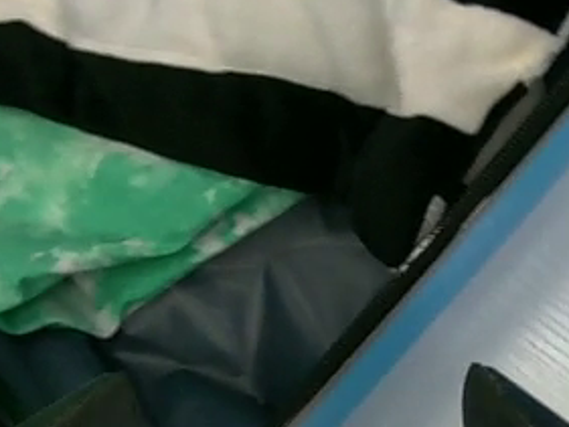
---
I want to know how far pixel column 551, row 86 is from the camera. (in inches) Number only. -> 11.0
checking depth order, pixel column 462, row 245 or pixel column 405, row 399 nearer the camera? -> pixel column 462, row 245
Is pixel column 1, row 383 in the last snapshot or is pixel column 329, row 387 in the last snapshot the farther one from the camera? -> pixel column 1, row 383 in the last snapshot
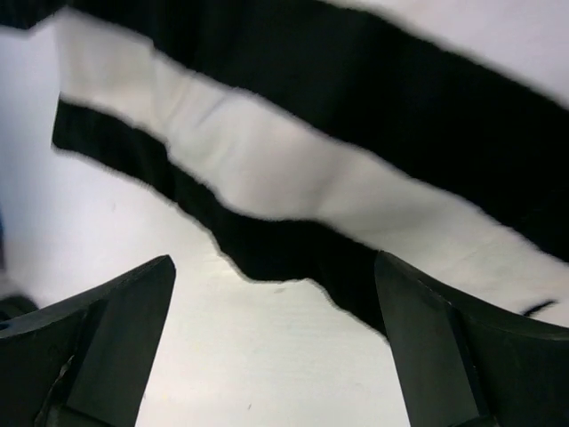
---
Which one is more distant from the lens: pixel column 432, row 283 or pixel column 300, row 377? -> pixel column 300, row 377
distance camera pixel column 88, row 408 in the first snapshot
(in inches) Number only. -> 4.8
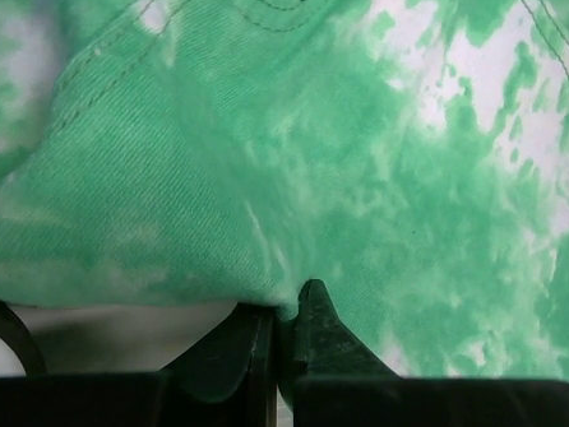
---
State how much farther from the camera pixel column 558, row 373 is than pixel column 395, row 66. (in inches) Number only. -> 1.6
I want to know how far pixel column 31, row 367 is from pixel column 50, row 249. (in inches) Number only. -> 1.3
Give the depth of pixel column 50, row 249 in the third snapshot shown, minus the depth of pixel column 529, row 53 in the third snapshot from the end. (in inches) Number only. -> -6.9
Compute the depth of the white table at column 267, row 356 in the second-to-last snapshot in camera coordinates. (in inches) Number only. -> 10.7
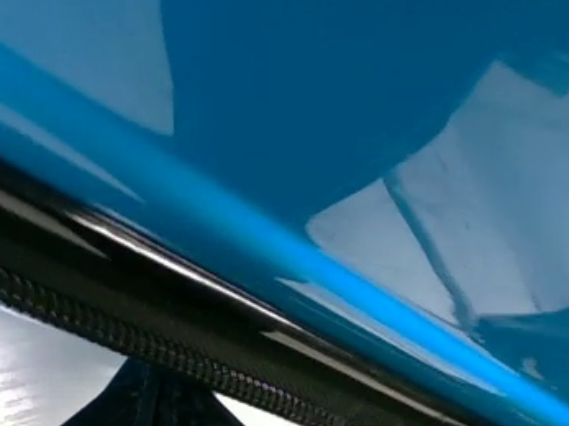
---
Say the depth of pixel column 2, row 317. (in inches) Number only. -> 7.7
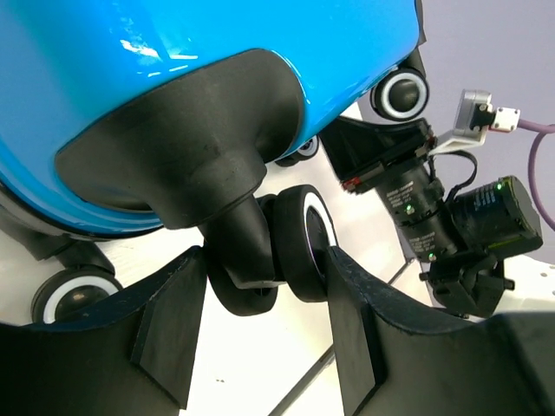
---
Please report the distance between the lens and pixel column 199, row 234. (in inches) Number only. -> 14.2
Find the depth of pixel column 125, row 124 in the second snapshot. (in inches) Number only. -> 9.9
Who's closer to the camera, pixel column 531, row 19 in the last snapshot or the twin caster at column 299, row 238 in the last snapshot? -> twin caster at column 299, row 238 in the last snapshot
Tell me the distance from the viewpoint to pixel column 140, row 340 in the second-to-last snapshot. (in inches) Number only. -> 4.2
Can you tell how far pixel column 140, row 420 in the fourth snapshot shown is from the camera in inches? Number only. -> 3.6
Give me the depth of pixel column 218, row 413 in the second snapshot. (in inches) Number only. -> 11.9
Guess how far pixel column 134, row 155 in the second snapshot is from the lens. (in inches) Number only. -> 10.2
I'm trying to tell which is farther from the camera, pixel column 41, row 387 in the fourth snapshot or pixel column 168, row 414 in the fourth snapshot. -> pixel column 41, row 387 in the fourth snapshot
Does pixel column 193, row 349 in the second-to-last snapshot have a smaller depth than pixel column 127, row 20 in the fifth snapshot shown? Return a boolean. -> false
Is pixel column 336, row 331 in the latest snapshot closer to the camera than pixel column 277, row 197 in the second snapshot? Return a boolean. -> true
